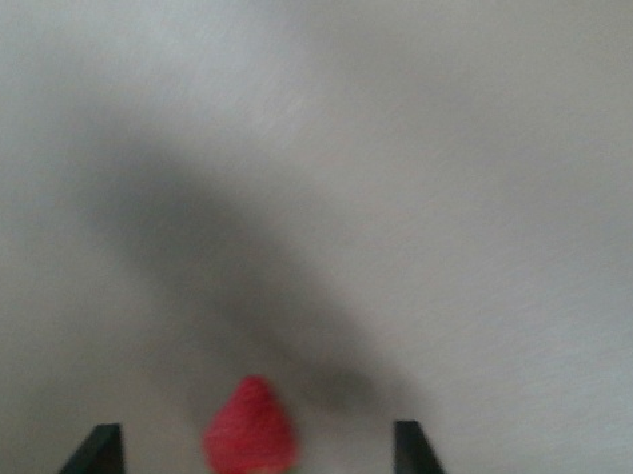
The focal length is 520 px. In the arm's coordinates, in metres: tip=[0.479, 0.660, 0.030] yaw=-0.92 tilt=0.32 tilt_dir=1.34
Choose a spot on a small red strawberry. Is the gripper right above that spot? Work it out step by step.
Small red strawberry: at (251, 438)
Spot straight below the gripper: (281, 416)
Offset right in the picture ≈ -0.010 m
Offset up in the picture ≈ -0.007 m
Picture right, in the arm's axes = (cos(yaw), sin(yaw)) = (cos(-0.92), sin(-0.92)) = (0.606, -0.796)
Picture up, in the arm's axes = (-sin(yaw), cos(yaw)) = (0.796, 0.606)
Move = offset right · picture right + offset up · picture up = -0.010 · (0.606, -0.796) + (-0.007) · (0.796, 0.606) = (-0.012, 0.004) m
Goal = tip + move = (0.479, 0.660) + (-0.012, 0.004) = (0.467, 0.664) m
Length of the move = √((-0.012)² + 0.004²) = 0.013 m
Lined up (within 0.02 m)? 0.013 < 0.02, so yes
